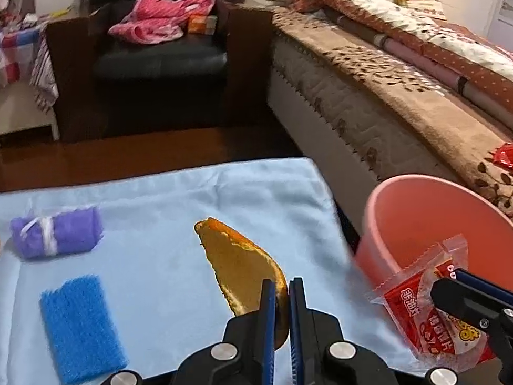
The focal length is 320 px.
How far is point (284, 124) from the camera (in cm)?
127.8
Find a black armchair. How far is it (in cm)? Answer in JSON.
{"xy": [163, 61], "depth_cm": 111.6}
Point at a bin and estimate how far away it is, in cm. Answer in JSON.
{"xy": [444, 213], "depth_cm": 39.9}
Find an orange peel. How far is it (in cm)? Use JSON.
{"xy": [236, 267], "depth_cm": 13.9}
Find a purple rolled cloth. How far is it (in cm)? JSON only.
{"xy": [58, 229], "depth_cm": 24.3}
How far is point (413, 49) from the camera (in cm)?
89.7
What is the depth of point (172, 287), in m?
0.258
